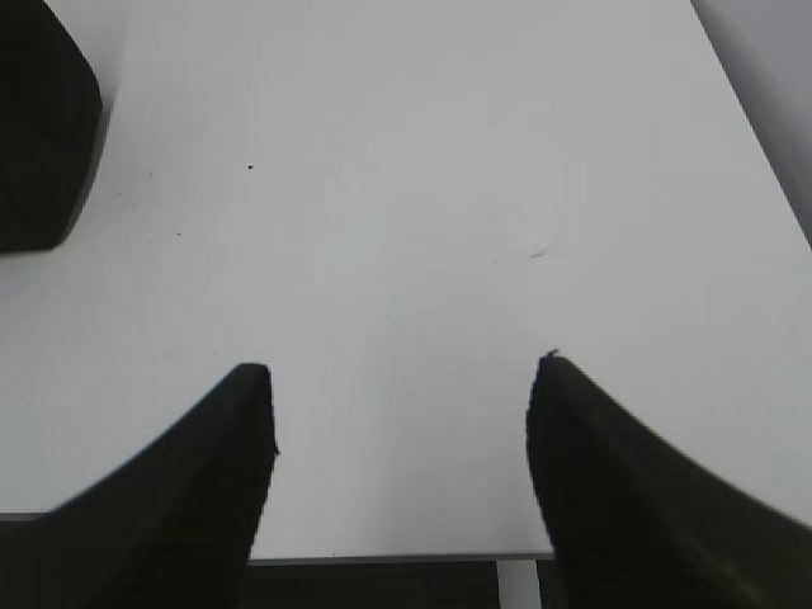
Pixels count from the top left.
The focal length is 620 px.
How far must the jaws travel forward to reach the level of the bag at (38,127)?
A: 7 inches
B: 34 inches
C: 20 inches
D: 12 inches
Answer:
D
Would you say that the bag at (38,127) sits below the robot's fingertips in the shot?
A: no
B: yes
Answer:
A
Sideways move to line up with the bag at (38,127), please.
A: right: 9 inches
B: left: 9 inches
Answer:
B
